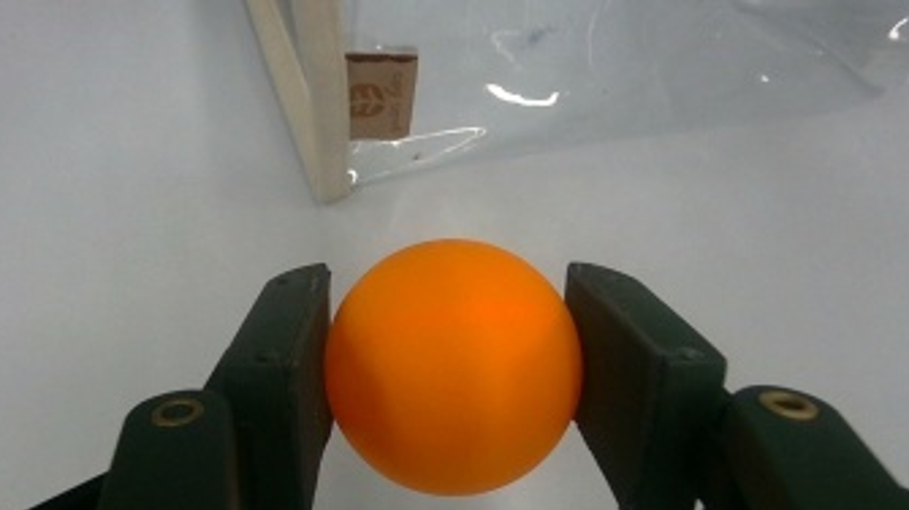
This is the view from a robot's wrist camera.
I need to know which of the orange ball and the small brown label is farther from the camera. small brown label
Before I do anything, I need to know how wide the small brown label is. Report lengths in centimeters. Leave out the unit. 1.6
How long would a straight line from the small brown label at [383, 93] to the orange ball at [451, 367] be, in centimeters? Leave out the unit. 9.1
